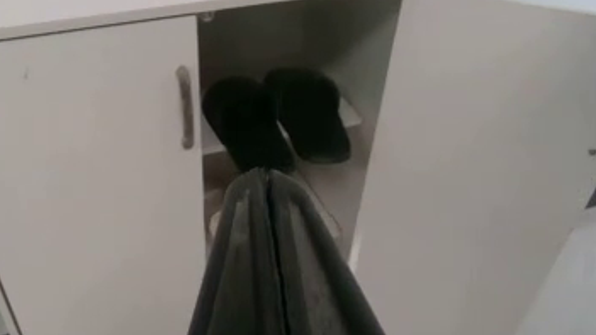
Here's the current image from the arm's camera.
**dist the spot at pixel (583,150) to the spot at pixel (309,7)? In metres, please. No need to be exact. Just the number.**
0.40

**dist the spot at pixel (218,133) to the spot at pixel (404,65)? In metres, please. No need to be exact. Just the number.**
0.23

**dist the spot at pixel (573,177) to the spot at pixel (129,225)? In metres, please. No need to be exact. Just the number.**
0.46

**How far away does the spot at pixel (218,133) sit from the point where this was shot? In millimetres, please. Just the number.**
688

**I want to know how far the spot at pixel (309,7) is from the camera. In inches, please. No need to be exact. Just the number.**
32

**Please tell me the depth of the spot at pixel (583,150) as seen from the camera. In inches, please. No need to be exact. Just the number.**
23

